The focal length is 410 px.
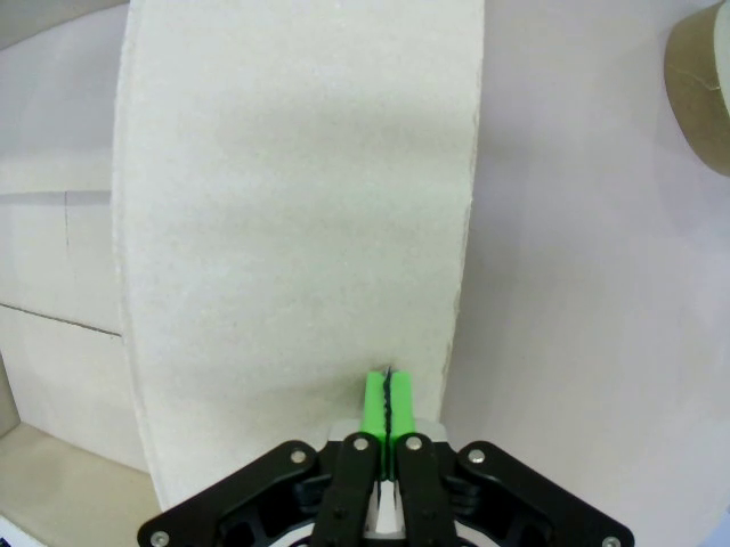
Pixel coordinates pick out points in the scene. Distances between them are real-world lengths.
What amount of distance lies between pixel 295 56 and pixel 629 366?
25.1 cm

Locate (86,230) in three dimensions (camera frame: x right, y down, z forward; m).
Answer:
(-0.186, -0.036, 0.223)

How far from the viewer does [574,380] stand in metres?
0.225

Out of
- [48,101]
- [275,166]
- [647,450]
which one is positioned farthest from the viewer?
[647,450]

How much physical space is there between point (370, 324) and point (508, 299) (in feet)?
0.353

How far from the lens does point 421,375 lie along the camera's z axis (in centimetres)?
15.1

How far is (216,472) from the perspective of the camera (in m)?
0.143

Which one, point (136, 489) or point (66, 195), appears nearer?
point (66, 195)

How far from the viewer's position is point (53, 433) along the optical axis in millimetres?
275

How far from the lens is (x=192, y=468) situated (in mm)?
142

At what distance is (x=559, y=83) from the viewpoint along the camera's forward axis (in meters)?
0.182

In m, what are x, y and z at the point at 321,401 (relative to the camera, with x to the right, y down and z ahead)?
(-0.017, 0.043, 0.144)

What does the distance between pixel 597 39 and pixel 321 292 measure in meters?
0.204

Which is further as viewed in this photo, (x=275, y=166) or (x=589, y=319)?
(x=589, y=319)

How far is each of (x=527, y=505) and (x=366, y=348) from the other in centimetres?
7.8

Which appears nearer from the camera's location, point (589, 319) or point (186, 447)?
point (186, 447)

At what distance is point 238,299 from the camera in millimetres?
128

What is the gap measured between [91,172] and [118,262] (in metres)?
0.148

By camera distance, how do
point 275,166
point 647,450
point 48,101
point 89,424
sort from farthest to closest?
point 89,424
point 647,450
point 48,101
point 275,166

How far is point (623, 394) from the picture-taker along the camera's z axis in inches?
8.88

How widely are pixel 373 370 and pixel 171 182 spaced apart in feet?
0.309

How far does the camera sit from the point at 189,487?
14.4cm

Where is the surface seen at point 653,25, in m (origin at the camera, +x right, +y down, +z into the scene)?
(0.171, -0.156, 0.164)
